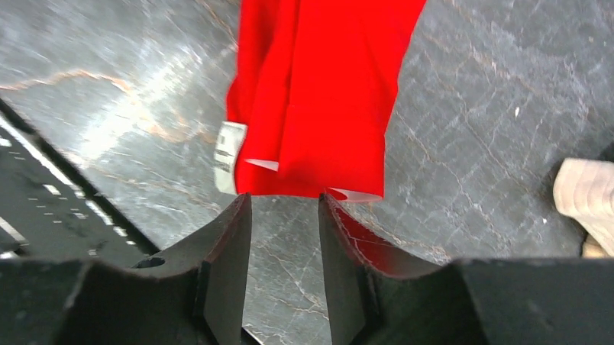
In the photo, do the fingertips sit to the right or to the left of the beige garment near (583, 185)? Answer: left
Which horizontal direction in the frame leads the beige garment near (583, 185) to the red cloth near (327, 27)? Answer: left
In the photo, compared with the red cloth near (327, 27), is the beige garment near (583, 185) down or up? Answer: down
